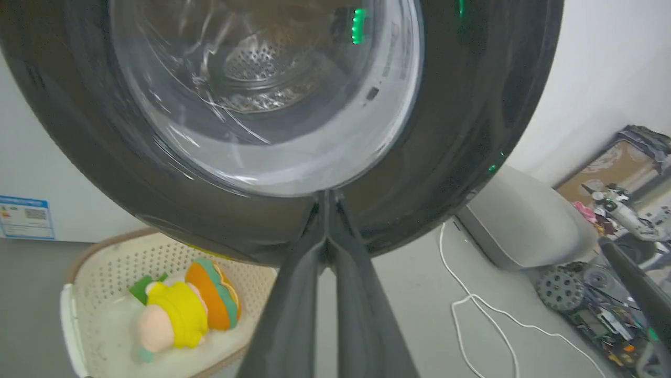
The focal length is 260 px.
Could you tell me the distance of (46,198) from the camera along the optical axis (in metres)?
0.38

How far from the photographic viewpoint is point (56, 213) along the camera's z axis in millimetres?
404

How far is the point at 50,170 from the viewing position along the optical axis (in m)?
0.35
